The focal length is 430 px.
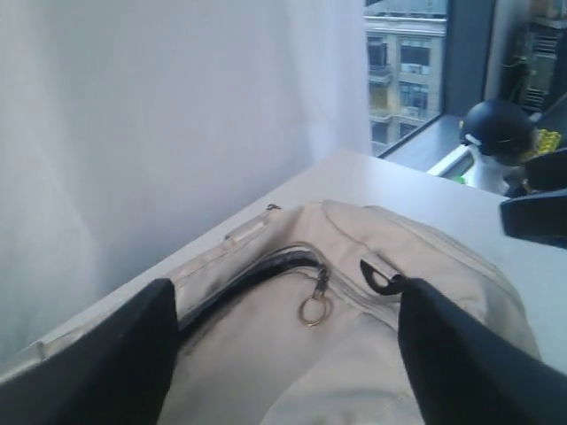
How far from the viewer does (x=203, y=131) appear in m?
0.70

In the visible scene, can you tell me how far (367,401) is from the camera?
1.146ft

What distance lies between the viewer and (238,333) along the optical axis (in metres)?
0.47

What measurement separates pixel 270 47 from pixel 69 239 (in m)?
0.43

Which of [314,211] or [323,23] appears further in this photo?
[323,23]

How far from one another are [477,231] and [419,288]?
1.960 ft

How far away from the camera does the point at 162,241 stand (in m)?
0.72

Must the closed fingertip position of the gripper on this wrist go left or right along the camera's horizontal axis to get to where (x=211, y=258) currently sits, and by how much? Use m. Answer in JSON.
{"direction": "left", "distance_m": 0.080}

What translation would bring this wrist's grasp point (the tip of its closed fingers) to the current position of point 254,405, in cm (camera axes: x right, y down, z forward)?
(-2.7, 16.5, 28.7)

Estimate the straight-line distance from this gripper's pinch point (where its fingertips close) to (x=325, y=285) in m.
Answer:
0.36

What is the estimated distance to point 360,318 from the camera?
0.43 m

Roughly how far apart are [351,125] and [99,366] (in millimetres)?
898

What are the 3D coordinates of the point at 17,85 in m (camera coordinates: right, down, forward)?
(-0.304, -0.123, 0.505)

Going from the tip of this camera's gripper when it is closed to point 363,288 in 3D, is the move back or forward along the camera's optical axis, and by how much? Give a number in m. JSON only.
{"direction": "forward", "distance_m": 0.316}

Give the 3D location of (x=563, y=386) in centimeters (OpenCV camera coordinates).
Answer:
(4.5, 3.1, 7.0)

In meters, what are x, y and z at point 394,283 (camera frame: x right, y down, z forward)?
(0.102, 0.083, 0.399)

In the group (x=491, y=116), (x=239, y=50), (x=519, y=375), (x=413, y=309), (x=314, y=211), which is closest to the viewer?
(x=519, y=375)

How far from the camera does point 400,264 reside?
0.41 meters

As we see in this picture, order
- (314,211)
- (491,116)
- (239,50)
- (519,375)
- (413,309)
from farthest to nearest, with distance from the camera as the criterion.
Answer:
(491,116) > (239,50) > (314,211) > (413,309) > (519,375)

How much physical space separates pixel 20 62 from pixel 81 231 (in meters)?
0.24

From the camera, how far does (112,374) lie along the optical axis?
0.08 meters

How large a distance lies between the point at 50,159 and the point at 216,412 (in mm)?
371

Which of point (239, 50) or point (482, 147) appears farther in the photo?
point (482, 147)

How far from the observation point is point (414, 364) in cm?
10.8

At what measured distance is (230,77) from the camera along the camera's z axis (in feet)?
2.28

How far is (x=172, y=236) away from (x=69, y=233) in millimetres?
161

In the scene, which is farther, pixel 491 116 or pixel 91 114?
pixel 491 116
